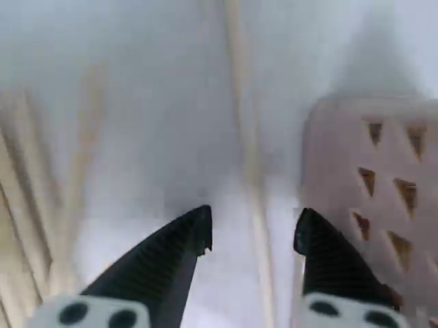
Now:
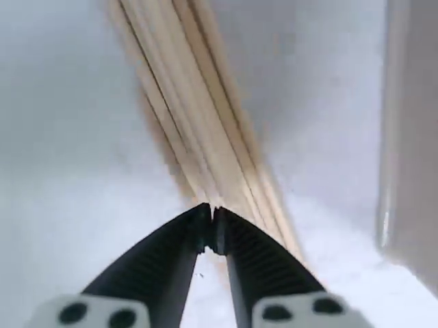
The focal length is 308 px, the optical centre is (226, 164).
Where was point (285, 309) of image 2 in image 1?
on the gripper
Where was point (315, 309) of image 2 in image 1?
on the gripper
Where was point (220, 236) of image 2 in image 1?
on the gripper
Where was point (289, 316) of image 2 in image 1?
on the gripper
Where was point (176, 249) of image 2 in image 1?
on the gripper
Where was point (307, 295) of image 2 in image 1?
on the gripper
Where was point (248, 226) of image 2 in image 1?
on the gripper
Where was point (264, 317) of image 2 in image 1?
on the gripper
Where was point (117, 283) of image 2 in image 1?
on the gripper
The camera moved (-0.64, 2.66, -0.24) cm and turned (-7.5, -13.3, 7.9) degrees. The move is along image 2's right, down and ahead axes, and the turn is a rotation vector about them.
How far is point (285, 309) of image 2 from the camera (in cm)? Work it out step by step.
Match in image 1: it moves with the camera, so can't triangulate
Depth by eye ~ 7.5 cm
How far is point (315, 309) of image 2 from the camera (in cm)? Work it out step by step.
Match in image 1: it moves with the camera, so can't triangulate
Depth by eye ~ 7.6 cm
